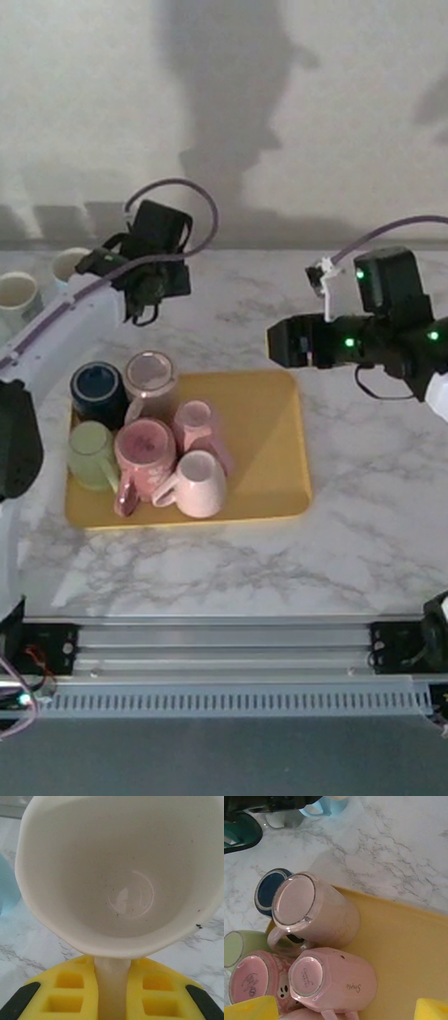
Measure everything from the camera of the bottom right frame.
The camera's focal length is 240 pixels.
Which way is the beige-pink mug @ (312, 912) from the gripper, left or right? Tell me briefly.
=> Left.
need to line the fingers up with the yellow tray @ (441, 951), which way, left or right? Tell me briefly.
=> For the yellow tray @ (441, 951), it's right.
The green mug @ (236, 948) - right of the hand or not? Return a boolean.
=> False
